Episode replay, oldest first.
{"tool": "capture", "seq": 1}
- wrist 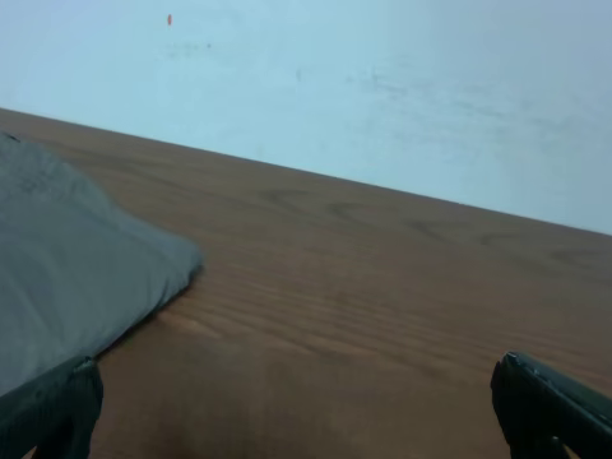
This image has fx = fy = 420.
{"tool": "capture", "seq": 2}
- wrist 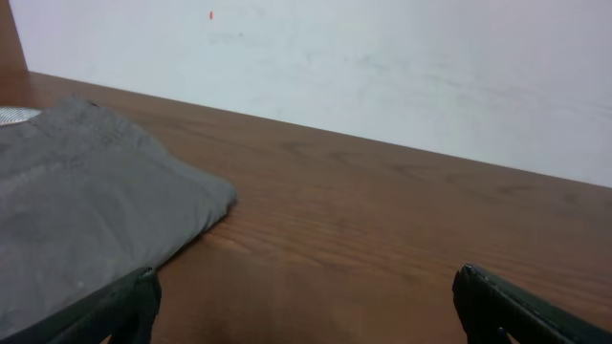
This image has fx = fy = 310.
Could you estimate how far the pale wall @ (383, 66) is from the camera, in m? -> around 0.528 m
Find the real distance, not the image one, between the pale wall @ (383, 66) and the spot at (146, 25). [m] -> around 0.407 m
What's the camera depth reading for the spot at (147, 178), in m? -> around 0.318 m
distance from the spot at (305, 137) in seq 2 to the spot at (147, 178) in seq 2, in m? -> around 0.298 m
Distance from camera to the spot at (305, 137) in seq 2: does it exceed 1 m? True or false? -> false
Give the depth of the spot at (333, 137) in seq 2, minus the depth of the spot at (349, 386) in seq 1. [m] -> 0.281 m
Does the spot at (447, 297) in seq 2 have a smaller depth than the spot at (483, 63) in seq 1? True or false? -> true
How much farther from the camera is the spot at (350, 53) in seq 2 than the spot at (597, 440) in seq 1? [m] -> 0.455 m
